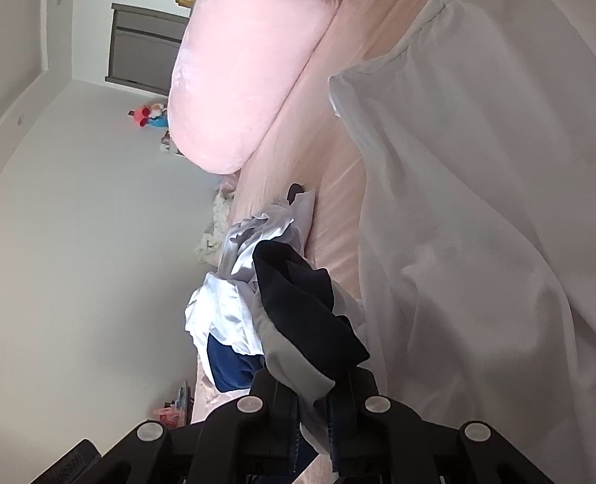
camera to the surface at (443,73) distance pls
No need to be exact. It's 20 centimetres away.
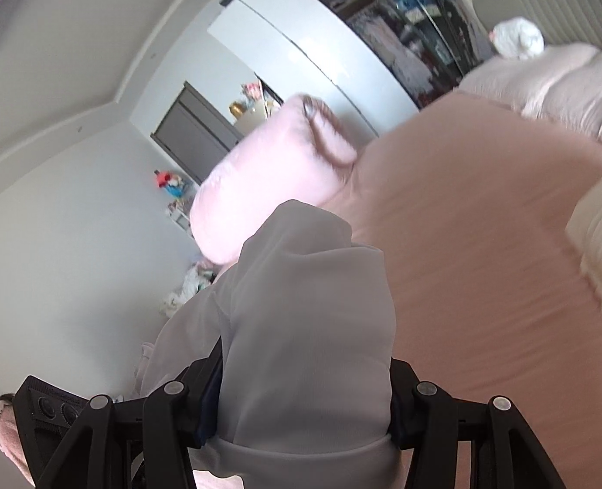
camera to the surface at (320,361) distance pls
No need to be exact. It's 8 centimetres away.
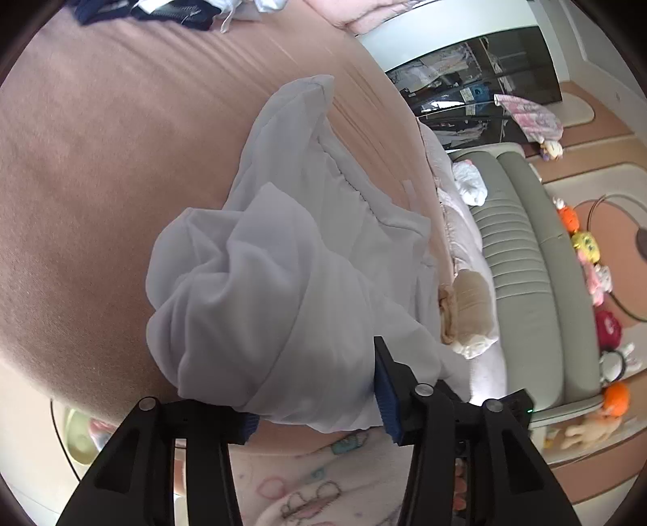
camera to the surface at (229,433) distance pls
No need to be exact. It's 6 centimetres away.
